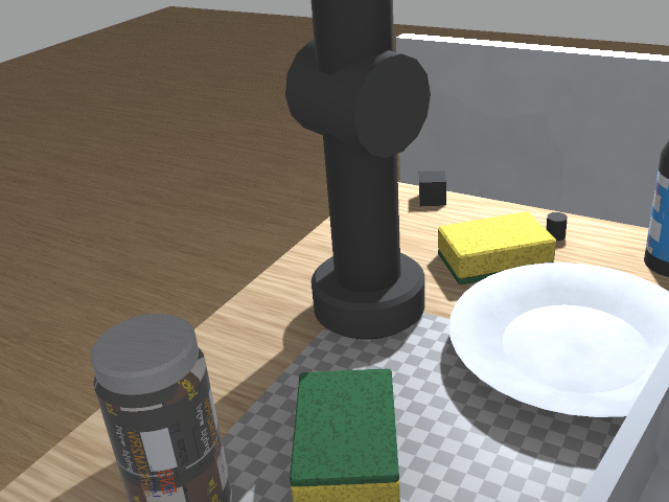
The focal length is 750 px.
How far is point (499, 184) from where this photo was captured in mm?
893

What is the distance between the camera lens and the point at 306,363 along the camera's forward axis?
0.58 m

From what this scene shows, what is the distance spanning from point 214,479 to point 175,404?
0.226 feet

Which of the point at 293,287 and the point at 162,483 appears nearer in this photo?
the point at 162,483

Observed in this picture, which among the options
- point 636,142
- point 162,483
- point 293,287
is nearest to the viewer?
point 162,483

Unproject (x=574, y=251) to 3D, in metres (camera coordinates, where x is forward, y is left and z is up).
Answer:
(0.704, -0.227, 0.000)

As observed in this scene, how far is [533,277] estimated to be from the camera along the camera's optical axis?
63.7 cm

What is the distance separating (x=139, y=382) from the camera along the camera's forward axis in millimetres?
383

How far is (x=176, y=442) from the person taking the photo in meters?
0.41

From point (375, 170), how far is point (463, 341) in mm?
145

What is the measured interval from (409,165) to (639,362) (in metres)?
0.46

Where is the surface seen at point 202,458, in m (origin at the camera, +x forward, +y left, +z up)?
(0.422, 0.074, -0.116)

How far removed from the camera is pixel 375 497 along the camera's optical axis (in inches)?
17.26

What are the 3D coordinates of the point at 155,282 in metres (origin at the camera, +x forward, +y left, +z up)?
(2.507, 0.594, -0.106)

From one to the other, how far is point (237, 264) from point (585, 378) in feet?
6.88

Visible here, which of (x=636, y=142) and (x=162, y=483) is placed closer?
(x=162, y=483)

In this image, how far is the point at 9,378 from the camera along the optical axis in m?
2.12

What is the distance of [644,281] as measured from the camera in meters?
0.61

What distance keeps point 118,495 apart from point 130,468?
0.09 meters

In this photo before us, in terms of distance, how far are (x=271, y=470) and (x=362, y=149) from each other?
225 mm

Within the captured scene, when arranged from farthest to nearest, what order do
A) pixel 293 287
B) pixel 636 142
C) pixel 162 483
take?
pixel 636 142, pixel 293 287, pixel 162 483

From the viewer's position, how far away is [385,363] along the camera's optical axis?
578mm
